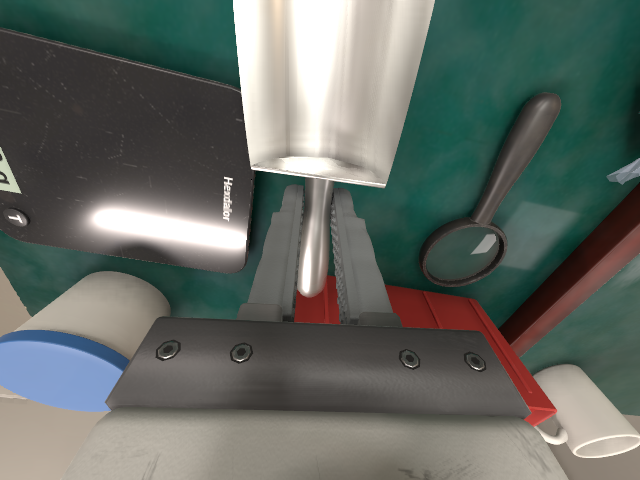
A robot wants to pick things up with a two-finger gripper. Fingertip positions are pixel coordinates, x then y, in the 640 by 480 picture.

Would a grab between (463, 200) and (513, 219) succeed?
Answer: Yes

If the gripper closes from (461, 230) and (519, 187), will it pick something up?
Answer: No

